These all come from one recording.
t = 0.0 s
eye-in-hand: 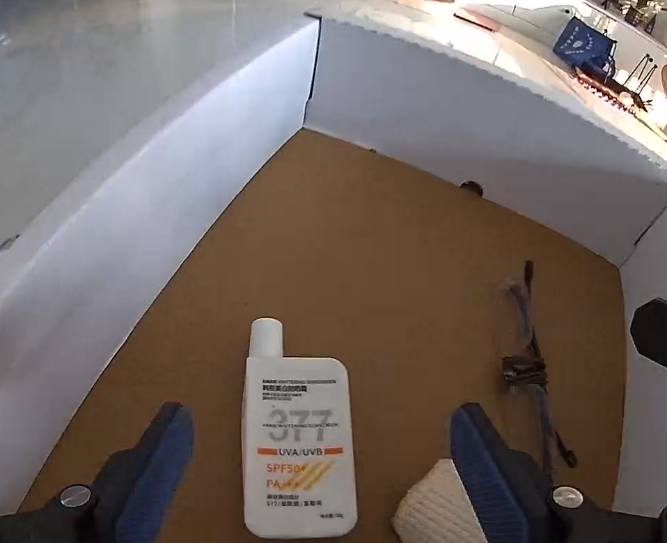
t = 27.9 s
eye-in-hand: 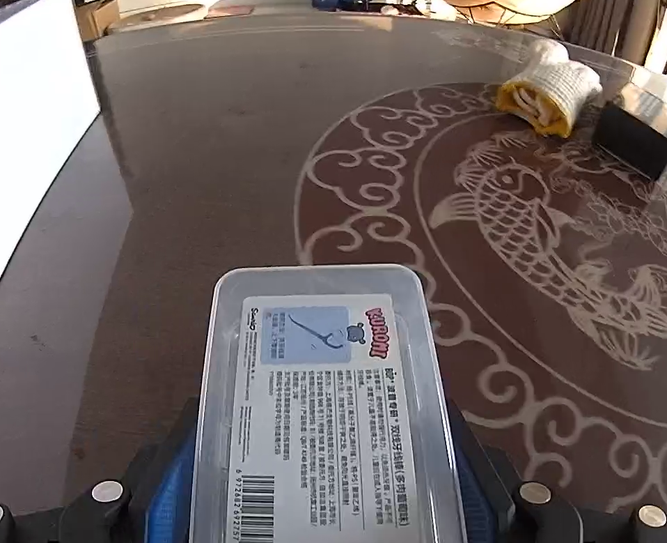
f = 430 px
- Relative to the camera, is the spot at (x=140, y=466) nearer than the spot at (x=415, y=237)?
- yes
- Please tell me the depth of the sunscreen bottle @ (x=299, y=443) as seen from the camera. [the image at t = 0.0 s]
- around 16.9cm
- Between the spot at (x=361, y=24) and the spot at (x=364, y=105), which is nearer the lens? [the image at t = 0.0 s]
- the spot at (x=361, y=24)
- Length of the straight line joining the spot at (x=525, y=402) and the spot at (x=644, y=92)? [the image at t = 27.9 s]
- around 29.9cm
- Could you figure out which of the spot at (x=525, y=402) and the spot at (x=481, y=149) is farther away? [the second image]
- the spot at (x=481, y=149)
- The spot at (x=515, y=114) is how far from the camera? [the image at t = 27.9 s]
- around 26.4cm
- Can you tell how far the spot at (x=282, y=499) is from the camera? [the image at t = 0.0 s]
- around 15.4cm
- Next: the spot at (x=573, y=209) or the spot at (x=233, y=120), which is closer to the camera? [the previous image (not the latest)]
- the spot at (x=233, y=120)
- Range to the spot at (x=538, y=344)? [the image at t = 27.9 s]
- around 14.4cm
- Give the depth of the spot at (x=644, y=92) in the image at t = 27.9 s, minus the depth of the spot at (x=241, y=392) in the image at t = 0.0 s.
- 7.2cm
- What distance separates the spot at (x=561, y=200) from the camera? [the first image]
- around 27.0cm
